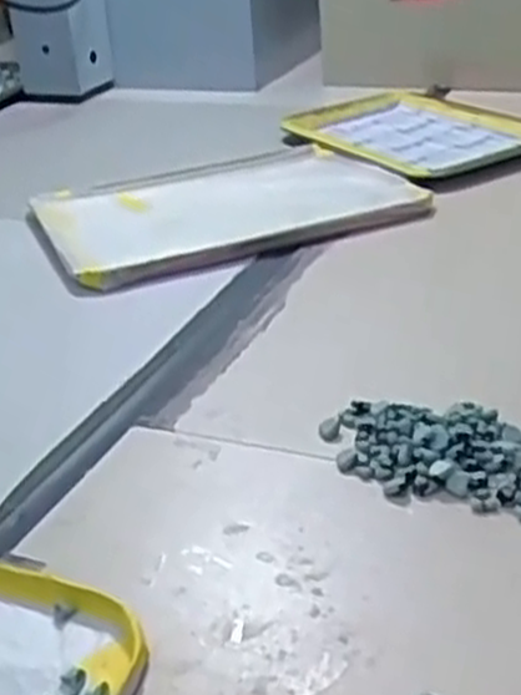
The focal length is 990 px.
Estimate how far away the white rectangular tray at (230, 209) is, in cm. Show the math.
Endpoints: (57, 256), (427, 189)
Physical size ≈ 32.3 cm
Size in the image = √((427 - 57)² + (256 - 189)²) = 376 px
Depth = focal length · physical size / size in the image = 990 · 32.3 / 376 = 85.0 cm
